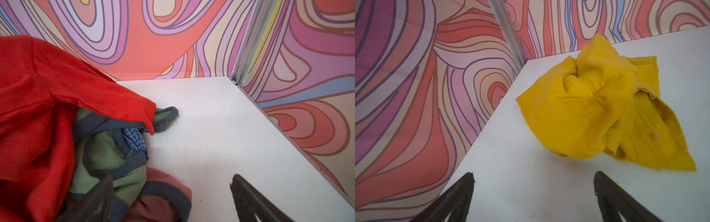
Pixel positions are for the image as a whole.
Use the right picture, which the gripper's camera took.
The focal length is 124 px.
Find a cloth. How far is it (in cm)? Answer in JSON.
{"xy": [594, 111], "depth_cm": 14.4}
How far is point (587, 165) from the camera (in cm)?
18.0
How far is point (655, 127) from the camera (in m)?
0.171
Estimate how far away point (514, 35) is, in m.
0.474
